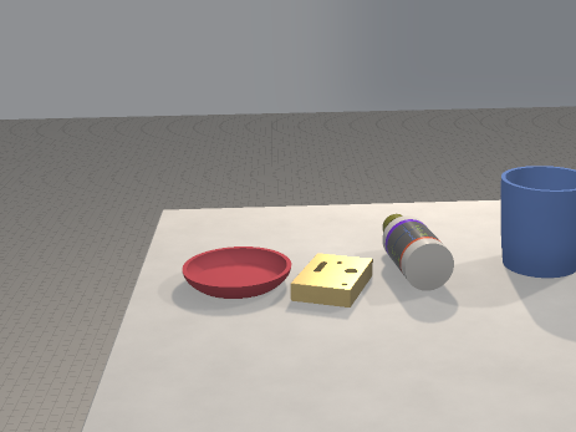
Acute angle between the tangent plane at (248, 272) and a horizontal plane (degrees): 0°
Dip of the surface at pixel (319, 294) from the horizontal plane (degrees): 90°
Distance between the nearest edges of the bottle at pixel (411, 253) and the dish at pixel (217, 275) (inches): 4.1 in
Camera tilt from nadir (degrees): 71°
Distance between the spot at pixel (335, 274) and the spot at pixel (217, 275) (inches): 5.0 in
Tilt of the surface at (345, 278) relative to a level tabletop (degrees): 5°
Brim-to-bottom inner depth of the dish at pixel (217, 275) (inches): 0.5 in
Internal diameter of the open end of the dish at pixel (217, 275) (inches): 4.0 in
